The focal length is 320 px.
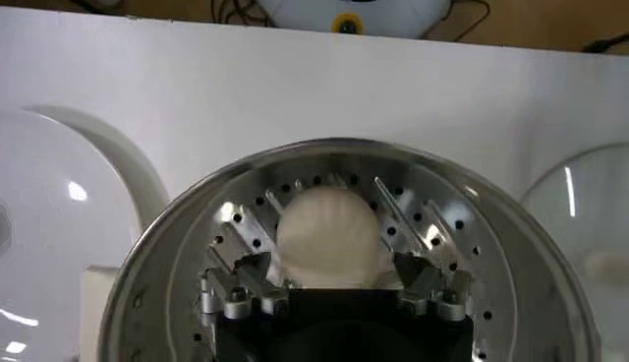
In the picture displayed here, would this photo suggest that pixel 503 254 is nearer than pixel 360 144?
No

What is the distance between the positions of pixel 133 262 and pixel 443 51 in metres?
0.373

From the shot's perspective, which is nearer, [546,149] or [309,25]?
[546,149]

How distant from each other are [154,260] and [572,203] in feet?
1.489

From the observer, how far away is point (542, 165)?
38.5 centimetres

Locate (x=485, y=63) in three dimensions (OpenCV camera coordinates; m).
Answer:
(0.195, -0.139, 0.374)

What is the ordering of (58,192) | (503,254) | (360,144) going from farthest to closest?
(58,192) > (503,254) > (360,144)

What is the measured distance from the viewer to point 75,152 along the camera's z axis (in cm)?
38.5

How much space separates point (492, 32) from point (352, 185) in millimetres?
1111

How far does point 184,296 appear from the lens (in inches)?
10.58

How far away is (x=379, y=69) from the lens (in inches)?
14.89

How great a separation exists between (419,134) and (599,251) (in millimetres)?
266

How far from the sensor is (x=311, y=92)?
1.259ft

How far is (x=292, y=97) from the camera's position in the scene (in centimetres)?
38.5

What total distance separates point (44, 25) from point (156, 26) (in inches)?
5.39

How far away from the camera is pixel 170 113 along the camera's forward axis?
1.286 ft

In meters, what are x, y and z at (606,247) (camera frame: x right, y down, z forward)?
(0.354, 0.080, 0.392)

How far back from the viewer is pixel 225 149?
0.395 m

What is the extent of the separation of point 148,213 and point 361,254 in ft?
1.027

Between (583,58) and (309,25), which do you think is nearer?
(583,58)

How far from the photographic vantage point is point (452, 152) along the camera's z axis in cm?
38.7

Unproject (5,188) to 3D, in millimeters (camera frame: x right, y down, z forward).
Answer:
(-398, 8, 407)

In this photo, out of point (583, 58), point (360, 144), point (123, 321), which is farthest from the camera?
point (583, 58)
